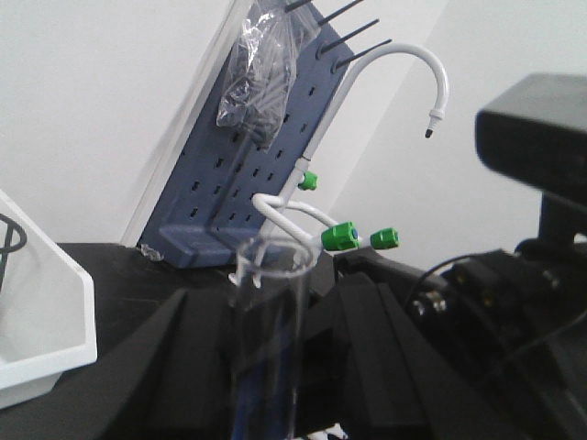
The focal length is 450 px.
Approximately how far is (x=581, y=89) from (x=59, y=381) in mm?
487

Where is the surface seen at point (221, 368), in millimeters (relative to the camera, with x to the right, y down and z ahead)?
(-12, 33, 90)

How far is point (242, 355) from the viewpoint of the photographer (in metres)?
0.097

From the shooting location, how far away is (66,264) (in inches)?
17.12

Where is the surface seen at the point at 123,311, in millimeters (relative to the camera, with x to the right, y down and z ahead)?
(-218, 149, 618)

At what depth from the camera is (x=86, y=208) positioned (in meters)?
0.710

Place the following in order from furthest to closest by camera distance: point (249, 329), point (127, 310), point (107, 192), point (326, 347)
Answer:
point (107, 192) → point (127, 310) → point (326, 347) → point (249, 329)

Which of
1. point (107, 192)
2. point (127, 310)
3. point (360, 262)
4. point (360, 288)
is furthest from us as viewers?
point (107, 192)

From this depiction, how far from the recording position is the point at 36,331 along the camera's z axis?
434 mm

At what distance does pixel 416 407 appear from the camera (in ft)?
0.244

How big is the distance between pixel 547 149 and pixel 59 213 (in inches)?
26.97

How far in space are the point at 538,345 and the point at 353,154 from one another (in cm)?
131.0

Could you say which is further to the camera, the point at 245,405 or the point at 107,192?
the point at 107,192

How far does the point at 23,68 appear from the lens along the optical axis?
528mm

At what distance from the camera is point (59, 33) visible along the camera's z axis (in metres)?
0.540

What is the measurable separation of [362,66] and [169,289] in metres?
0.521

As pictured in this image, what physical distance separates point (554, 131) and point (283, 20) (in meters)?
0.732

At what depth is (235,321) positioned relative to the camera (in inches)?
3.91

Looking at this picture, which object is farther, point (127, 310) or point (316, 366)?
point (127, 310)

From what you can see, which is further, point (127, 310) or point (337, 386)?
point (127, 310)

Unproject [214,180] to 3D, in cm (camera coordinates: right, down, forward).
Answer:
(-13.6, -4.2, 88.2)

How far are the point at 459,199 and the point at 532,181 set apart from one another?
123.5 cm

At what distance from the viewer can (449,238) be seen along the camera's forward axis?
4.255 ft
